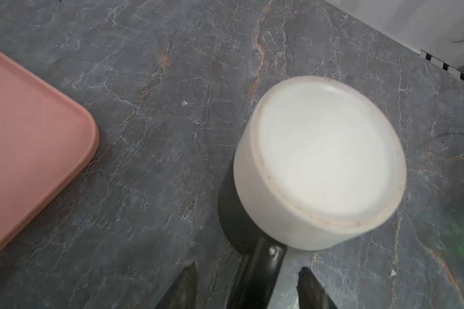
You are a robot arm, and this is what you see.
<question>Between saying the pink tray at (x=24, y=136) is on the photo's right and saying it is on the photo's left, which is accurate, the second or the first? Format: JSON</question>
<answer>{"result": "the second"}</answer>
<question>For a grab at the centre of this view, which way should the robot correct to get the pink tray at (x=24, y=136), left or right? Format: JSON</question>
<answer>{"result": "left"}</answer>
